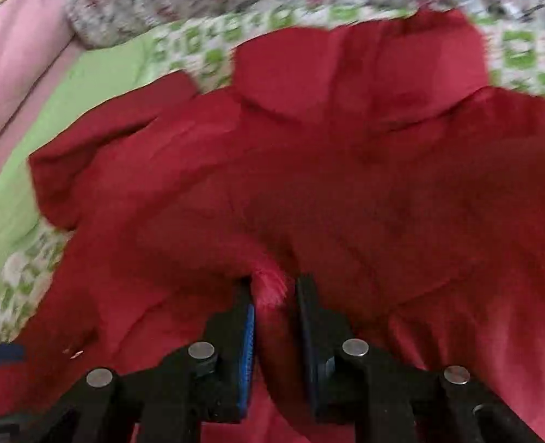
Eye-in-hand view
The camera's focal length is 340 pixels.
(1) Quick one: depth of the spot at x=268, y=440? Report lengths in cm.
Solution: Approximately 16.3 centimetres.
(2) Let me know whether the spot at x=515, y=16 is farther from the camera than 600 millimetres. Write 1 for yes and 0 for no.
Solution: 0
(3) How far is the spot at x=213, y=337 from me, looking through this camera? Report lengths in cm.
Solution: Approximately 9.2 centimetres.
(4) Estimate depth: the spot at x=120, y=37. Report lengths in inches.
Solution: Approximately 22.2 inches.
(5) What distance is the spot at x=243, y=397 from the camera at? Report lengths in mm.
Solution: Approximately 74 millimetres.
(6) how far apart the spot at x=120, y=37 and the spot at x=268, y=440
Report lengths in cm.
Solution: Approximately 71.1 centimetres.
